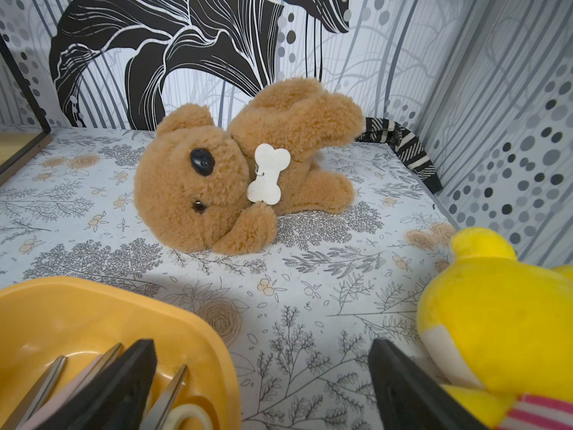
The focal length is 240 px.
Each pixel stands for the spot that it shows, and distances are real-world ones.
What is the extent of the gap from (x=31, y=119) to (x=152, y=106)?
24.4cm

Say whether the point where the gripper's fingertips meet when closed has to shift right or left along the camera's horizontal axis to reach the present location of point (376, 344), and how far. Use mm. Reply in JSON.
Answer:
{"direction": "right", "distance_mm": 43}

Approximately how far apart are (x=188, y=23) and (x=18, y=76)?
254mm

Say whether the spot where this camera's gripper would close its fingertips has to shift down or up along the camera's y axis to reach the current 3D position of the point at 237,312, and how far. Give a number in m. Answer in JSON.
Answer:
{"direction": "down", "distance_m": 0.026}

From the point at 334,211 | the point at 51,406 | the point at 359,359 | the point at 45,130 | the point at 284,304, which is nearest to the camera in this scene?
the point at 51,406

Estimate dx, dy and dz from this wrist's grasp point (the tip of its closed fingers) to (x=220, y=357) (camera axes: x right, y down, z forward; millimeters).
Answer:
(-23, 13, 19)

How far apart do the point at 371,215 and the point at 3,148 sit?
526mm

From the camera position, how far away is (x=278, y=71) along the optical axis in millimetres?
406

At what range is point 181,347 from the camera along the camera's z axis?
0.141m

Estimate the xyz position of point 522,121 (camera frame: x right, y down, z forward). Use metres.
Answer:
(0.283, -0.106, 0.323)

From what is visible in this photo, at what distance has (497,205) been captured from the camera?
34.7 cm

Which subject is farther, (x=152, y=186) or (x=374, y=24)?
(x=374, y=24)

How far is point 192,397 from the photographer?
5.90 inches

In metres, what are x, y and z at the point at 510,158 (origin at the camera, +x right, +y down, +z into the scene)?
(0.279, -0.067, 0.333)

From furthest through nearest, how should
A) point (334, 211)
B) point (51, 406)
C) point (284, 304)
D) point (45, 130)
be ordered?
point (45, 130) → point (334, 211) → point (284, 304) → point (51, 406)

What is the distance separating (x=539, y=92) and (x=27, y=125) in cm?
77.0

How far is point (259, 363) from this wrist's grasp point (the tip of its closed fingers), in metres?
0.095

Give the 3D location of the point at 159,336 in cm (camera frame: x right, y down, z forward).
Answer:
(-7.8, 6.9, 13.9)

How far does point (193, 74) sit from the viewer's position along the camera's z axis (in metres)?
0.396

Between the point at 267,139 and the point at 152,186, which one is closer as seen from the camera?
the point at 152,186

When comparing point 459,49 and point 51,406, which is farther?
point 459,49

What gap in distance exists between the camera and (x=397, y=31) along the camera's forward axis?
0.387 metres

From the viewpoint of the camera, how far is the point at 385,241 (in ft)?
0.927

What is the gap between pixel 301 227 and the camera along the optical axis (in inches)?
11.05

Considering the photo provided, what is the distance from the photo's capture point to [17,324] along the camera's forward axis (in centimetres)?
12.6

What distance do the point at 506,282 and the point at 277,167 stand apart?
175 mm

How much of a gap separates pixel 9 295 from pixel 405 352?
0.263 m
